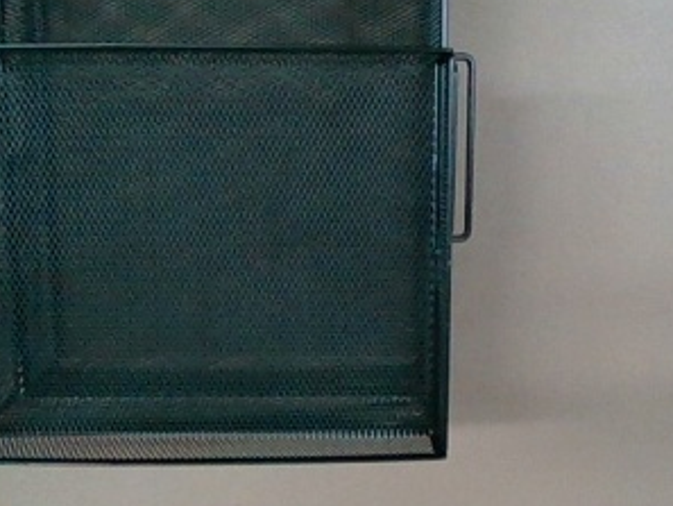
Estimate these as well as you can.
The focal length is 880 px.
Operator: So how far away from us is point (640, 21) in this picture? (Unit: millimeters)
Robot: 547 millimeters
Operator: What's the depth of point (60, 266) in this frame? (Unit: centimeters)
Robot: 50.2 centimeters
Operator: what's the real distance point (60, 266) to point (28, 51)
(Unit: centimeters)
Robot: 13.9 centimeters
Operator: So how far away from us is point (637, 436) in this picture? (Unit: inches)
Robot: 23.2 inches
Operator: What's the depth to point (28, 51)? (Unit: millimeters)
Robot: 405 millimeters
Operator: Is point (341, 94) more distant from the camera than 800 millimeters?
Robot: no
